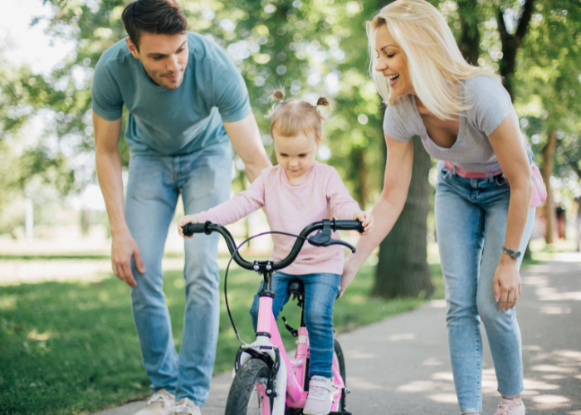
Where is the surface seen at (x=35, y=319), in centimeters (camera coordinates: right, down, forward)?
(-286, 125, 570)

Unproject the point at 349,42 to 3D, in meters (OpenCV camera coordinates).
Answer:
(1.35, -3.74, 11.58)

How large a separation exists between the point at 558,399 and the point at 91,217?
6594cm

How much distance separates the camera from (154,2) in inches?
98.6

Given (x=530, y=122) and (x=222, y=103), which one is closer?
(x=222, y=103)

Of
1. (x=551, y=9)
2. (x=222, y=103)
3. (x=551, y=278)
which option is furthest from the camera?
(x=551, y=278)

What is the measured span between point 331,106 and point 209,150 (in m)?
0.92

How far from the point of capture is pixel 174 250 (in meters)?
26.1

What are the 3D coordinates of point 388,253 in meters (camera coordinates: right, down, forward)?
(1.46, 0.69, 7.61)

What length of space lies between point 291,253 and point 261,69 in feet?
30.0

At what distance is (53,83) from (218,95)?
8.61m

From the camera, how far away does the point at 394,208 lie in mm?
2783

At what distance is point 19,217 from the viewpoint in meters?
52.0

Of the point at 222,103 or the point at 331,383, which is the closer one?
the point at 331,383

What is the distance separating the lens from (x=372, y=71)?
8.50 feet

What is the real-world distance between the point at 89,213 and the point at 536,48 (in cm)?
5287

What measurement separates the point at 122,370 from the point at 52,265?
11363 millimetres

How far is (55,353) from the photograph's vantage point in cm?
418

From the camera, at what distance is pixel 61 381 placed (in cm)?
348

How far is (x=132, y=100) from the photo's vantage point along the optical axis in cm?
287

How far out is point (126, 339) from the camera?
4941 millimetres

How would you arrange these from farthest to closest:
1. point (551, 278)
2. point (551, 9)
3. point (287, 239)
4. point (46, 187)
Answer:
point (46, 187) > point (551, 278) > point (551, 9) > point (287, 239)
